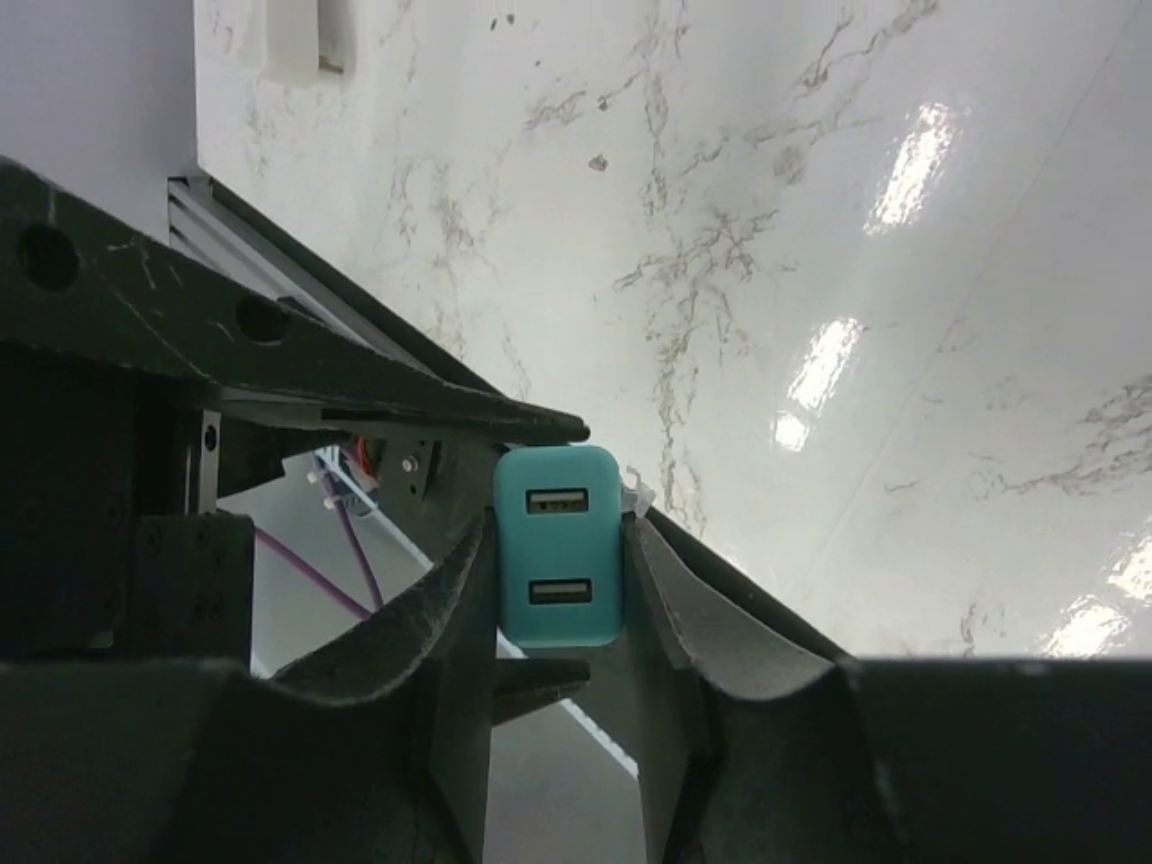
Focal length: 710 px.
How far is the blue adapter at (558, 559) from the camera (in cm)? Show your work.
Physical span ≈ 3.9 cm
Opposite edges: (556, 447), (561, 647)
Apparent span = √((561 − 556)² + (647 − 447)²) = 200 px
Depth = focal length × physical span ÷ apparent span = 710 × 3.9 ÷ 200 = 13.8 cm
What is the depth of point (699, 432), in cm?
32.1
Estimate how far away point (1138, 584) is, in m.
0.22
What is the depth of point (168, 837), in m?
0.03
